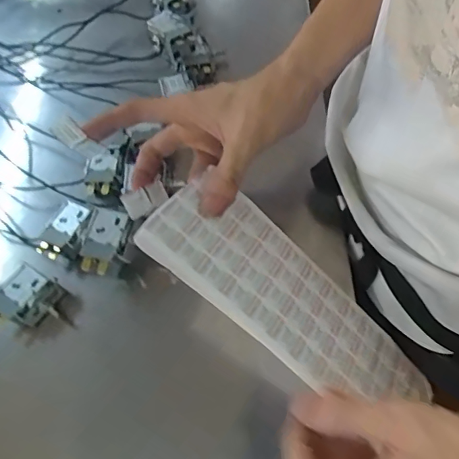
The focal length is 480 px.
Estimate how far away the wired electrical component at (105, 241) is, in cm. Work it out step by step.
Opposite edges: (102, 207), (102, 275)
Actual size ≈ 5.8 cm
Size in the image = 275 − 207 = 68 px
Distance = focal length × actual size ÷ size in the image = 480 × 5.8 ÷ 68 = 40.9 cm
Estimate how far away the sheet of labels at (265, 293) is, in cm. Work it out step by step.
Opposite edges: (174, 195), (429, 402)
Actual size ≈ 25.7 cm
Size in the image = √((429 − 174)² + (402 − 195)²) = 328 px
Distance = focal length × actual size ÷ size in the image = 480 × 25.7 ÷ 328 = 37.6 cm
